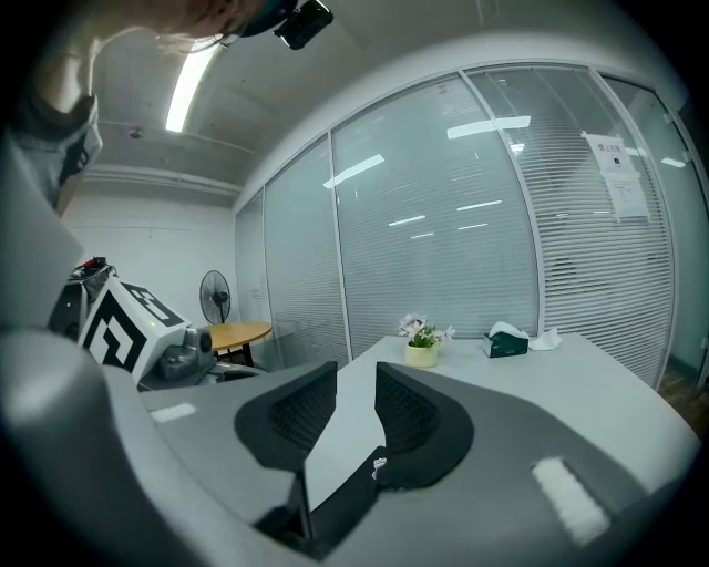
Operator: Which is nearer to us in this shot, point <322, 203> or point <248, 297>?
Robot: point <322, 203>
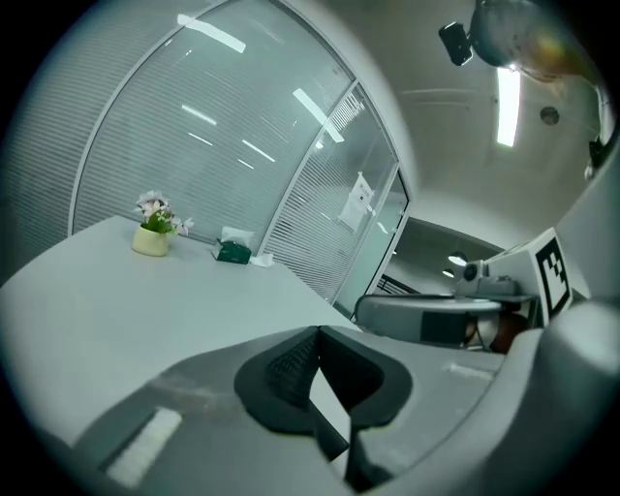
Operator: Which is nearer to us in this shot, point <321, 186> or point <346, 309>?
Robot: point <321, 186>
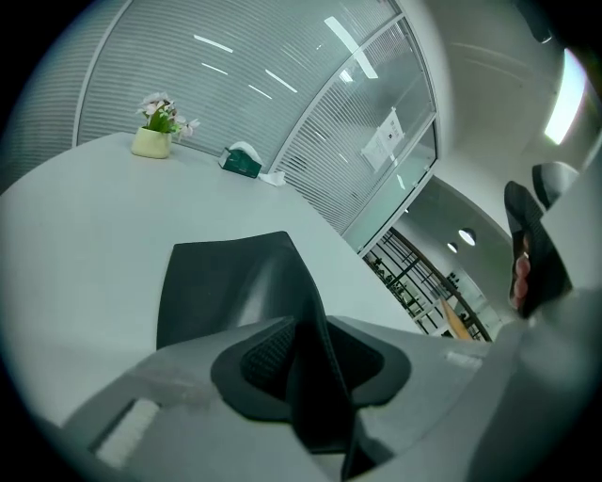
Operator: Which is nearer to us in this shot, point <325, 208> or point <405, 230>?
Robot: point <325, 208>
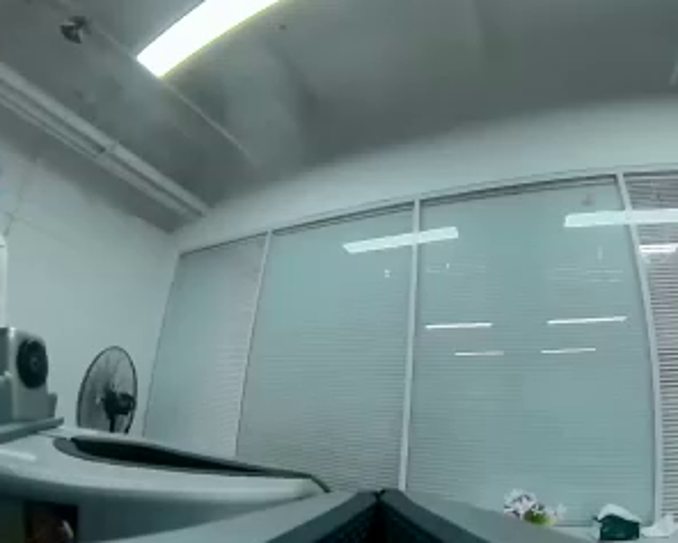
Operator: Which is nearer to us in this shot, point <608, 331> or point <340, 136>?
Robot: point <608, 331>
